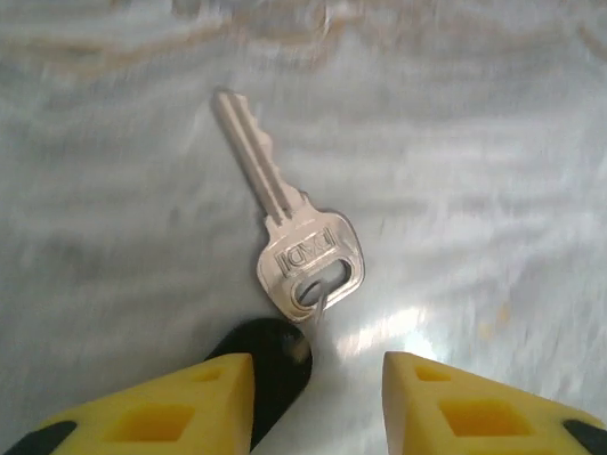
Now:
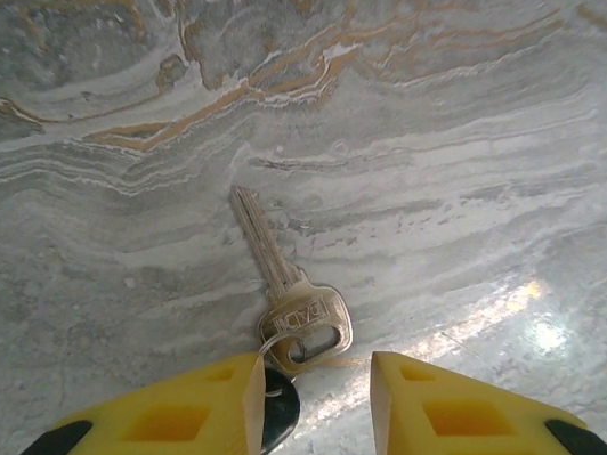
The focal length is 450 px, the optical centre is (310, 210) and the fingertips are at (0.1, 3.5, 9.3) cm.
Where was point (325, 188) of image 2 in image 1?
[308, 167]
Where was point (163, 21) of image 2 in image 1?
out of view
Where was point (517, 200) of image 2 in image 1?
[501, 215]
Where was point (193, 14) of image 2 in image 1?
out of view
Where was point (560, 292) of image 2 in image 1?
[527, 320]
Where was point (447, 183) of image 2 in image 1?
[437, 184]
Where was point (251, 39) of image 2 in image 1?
out of view
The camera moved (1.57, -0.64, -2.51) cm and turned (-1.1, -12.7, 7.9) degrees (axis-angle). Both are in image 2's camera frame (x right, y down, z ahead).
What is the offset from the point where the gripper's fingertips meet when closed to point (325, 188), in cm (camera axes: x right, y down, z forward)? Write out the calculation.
In image 1: (308, 167)
Lens distortion: small
With the camera's turn undone = (308, 167) rotated by (1.1, 12.7, -7.9) degrees = (402, 151)
Disparity in x = 402 - 325 = 77 px
Pixels from centre = 402 - 310 = 92 px
Depth = (focal length * move right - pixels from centre * move ahead) / disparity = (450 * 1.57 - 92 * (-2.51)) / 77 = (706.5 - (-230.92)) / 77 = 937.42 / 77 = 12.2 cm
Right of the camera = (x - centre x) * depth / focal length = (325 - 310) * 12.2 / 450 = 0.4 cm
Down from the camera = (y - centre y) * depth / focal length = (188 - 210) * 12.2 / 450 = -0.6 cm
From the fingertips = (right, down, depth) - fingertips = (0.4, -0.6, 12.2) - (0.1, 3.5, 9.3) = (0.3, -4.1, 2.9) cm
Between the fingers? no
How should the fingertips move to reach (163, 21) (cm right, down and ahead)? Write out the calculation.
In image 1: out of view, so can't triangulate
Depth ~ 11.8 cm
Right of the camera = (x - centre x) * depth / focal length = (163 - 310) * 11.8 / 450 = -3.9 cm
Down from the camera = (y - centre y) * depth / focal length = (21 - 210) * 11.8 / 450 = -5.0 cm
From the fingertips = (right, down, depth) - fingertips = (-3.9, -5.0, 11.8) - (0.1, 3.5, 9.3) = (-4.0, -8.5, 2.5) cm
Between the fingers? no
